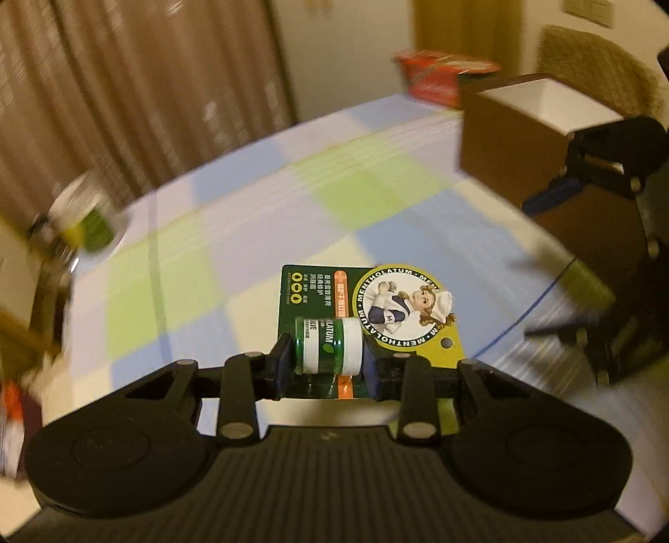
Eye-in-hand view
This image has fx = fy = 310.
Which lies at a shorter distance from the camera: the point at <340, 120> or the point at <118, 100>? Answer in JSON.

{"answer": "point at <340, 120>"}

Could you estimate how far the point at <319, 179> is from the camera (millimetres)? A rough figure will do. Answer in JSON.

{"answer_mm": 402}

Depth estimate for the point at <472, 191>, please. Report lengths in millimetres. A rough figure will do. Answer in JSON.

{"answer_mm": 349}

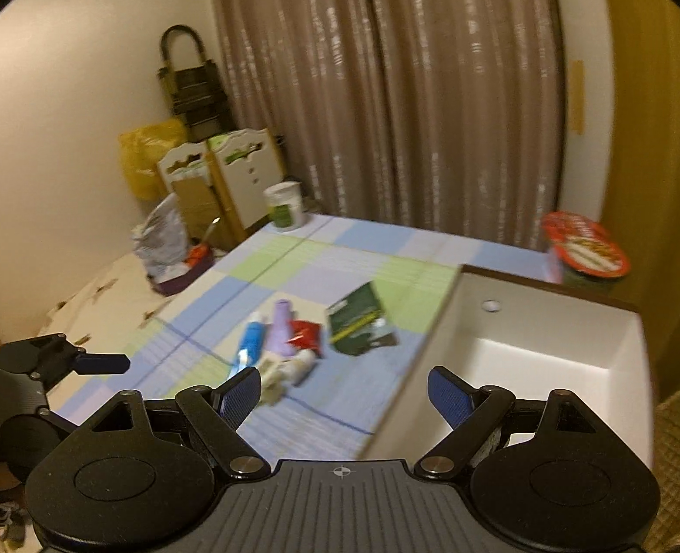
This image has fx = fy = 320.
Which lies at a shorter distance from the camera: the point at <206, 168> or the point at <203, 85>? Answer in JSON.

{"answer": "point at <206, 168>"}

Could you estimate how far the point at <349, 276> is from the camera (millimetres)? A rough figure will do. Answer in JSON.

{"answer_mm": 608}

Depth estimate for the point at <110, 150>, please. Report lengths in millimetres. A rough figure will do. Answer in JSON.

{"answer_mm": 1346}

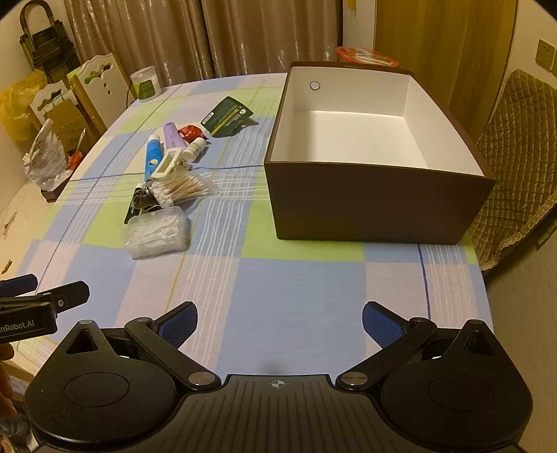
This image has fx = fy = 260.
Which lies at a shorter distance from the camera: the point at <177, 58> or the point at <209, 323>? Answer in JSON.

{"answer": "point at <209, 323>"}

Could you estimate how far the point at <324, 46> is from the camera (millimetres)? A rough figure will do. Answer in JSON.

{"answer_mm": 1227}

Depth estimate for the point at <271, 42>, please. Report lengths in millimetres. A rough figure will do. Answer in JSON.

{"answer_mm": 1273}

